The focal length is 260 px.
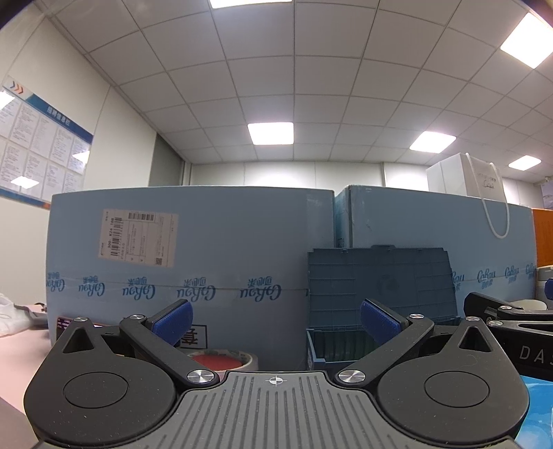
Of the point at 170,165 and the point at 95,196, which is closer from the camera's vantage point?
the point at 95,196

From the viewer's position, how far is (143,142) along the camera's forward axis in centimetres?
270.5

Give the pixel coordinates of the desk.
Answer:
(21, 349)

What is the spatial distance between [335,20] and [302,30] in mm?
268

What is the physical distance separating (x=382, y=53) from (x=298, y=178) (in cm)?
254.6

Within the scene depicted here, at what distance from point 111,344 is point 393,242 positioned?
1.077 ft

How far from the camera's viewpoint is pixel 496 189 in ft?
1.221

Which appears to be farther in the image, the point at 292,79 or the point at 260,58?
the point at 292,79

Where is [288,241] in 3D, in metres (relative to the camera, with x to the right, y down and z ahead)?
(0.015, 0.004, 0.339)

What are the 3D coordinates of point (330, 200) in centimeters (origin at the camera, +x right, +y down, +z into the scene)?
(7.3, -5.3, 34.8)

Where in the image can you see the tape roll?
(225, 361)

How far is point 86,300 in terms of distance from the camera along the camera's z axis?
0.303 metres

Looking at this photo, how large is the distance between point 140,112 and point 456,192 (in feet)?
10.491

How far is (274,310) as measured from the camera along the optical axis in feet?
1.077

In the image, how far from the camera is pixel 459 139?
2.815 metres

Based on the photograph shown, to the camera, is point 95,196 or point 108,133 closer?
point 95,196

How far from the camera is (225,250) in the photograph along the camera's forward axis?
332 millimetres

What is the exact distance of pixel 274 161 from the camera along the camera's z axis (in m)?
4.100

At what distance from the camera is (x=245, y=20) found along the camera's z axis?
4.509ft
